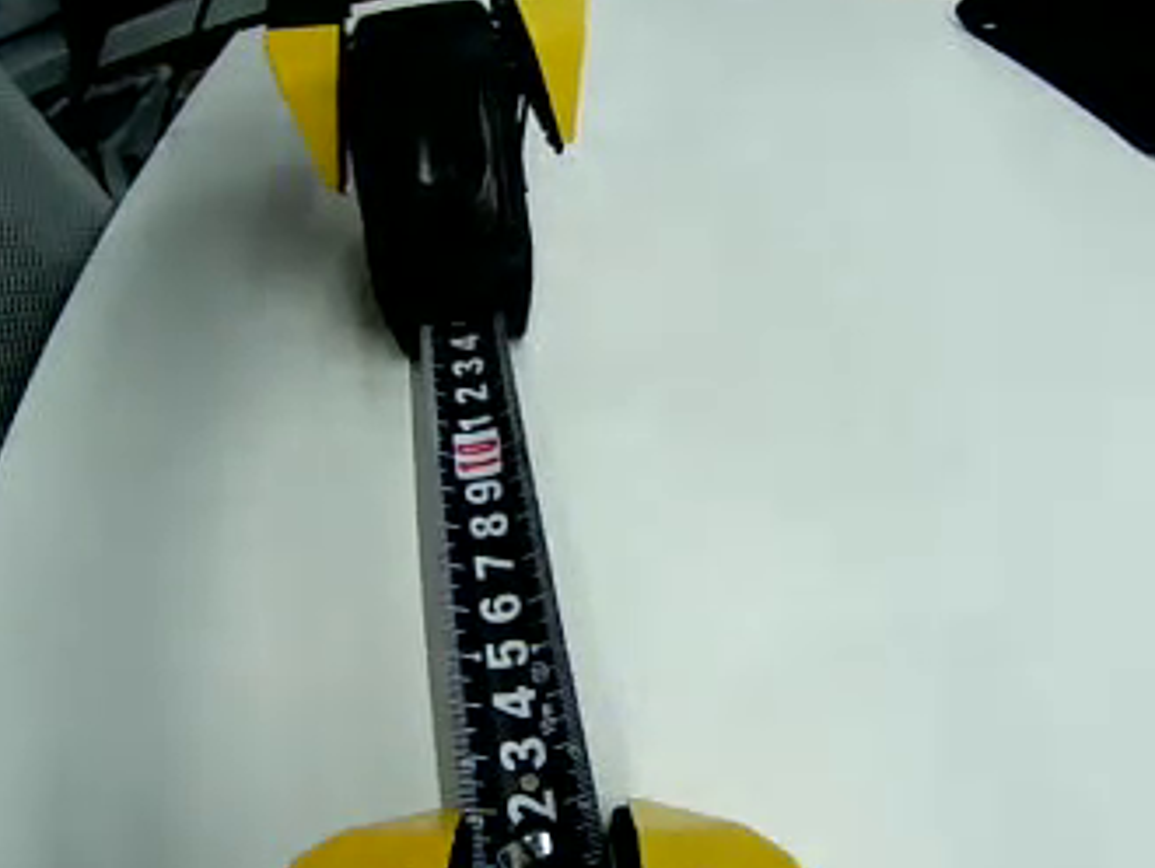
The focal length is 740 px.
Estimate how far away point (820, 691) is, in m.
0.137
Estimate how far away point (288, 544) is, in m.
0.168
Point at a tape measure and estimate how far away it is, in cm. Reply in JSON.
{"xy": [519, 775], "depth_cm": 12.3}
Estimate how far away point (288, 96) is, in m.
0.174
